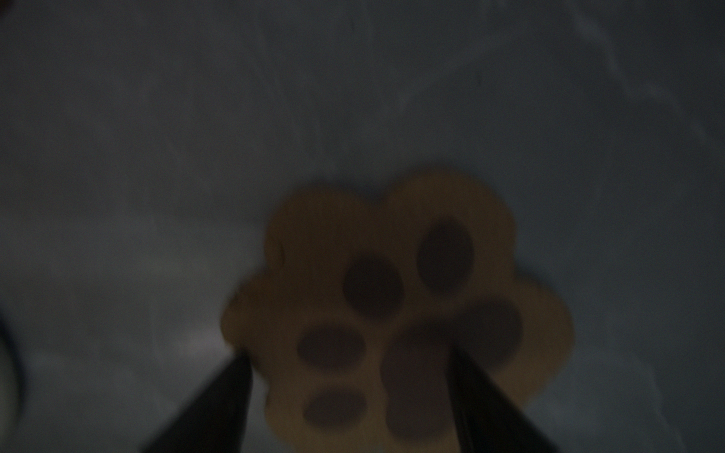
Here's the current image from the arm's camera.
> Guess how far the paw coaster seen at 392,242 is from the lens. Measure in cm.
8.4 centimeters
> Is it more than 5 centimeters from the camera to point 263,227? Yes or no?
Yes
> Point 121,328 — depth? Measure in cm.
9.4 centimeters
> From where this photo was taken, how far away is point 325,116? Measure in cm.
7.9 centimeters
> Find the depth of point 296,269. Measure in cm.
8.4 centimeters
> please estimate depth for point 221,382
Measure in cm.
7.6 centimeters
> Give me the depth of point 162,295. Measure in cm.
9.1 centimeters
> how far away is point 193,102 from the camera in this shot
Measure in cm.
7.7 centimeters
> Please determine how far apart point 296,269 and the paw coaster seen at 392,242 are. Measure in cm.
3.2 centimeters
